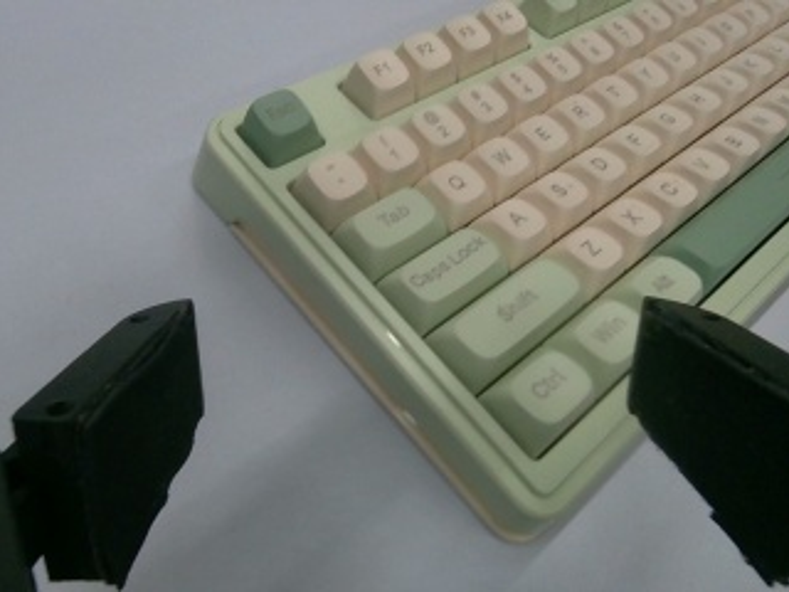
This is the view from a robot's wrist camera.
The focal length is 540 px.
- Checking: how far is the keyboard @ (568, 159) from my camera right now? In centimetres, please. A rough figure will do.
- 17 centimetres
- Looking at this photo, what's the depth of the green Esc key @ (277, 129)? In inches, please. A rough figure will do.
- 6 inches
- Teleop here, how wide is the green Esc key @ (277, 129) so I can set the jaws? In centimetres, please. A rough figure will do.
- 2 centimetres
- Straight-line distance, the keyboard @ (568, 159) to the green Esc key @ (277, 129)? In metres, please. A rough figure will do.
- 0.09 metres
